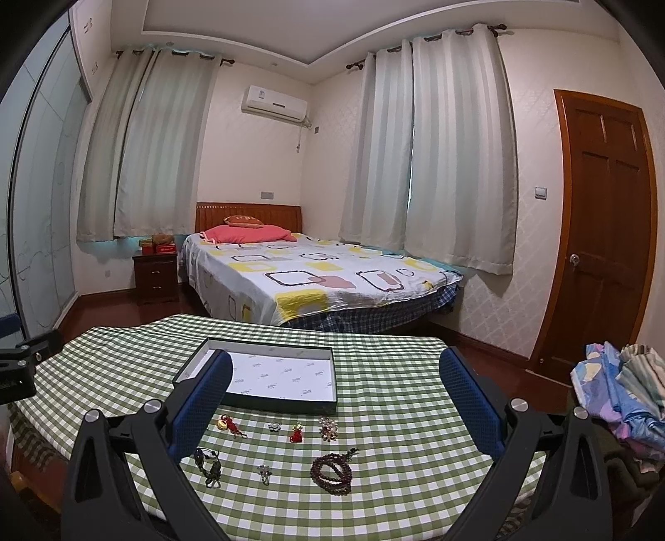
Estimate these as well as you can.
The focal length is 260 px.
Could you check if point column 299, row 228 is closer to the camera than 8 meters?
yes
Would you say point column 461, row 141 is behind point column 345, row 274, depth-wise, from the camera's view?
yes
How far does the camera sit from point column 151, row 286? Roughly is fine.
1.9 meters
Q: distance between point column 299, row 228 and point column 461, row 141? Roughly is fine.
2.3 meters
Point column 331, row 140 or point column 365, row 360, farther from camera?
point column 331, row 140
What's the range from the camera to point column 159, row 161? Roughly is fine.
1.9 meters
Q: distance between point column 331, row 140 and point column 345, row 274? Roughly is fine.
2.2 meters
